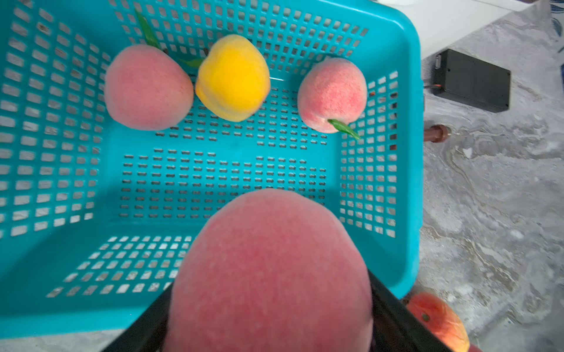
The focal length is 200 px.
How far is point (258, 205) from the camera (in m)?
0.079
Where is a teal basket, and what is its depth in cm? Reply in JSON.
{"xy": [410, 170], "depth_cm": 19.1}
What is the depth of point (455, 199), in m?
0.337
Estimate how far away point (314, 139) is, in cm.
27.7
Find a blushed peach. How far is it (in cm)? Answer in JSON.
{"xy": [332, 94], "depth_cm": 20.2}
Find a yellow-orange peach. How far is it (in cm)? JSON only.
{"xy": [233, 78], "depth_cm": 18.0}
